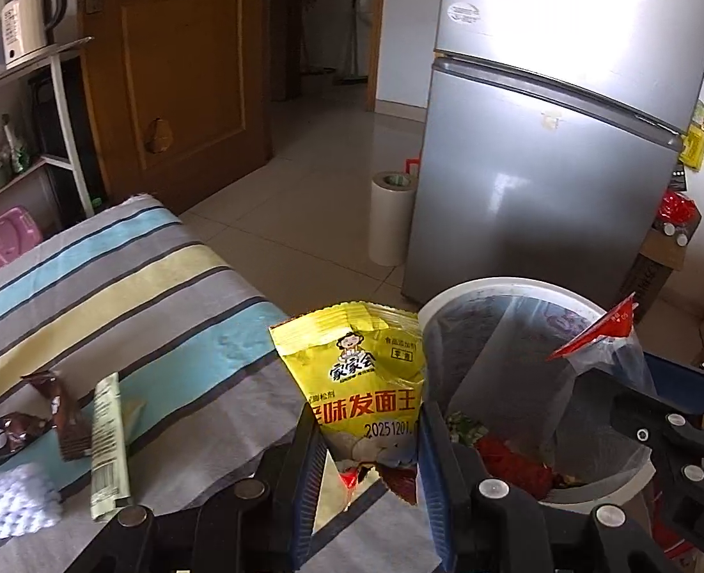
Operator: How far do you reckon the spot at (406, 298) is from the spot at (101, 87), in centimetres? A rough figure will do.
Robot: ~110 centimetres.
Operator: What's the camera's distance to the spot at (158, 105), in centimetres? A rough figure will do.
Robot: ~109 centimetres.
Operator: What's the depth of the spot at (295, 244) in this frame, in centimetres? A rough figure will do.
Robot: ~123 centimetres.
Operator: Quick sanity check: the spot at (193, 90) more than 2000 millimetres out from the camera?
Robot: No.
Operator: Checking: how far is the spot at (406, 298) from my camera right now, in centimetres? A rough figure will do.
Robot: ~104 centimetres.
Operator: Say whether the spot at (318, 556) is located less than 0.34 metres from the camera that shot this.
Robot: Yes.
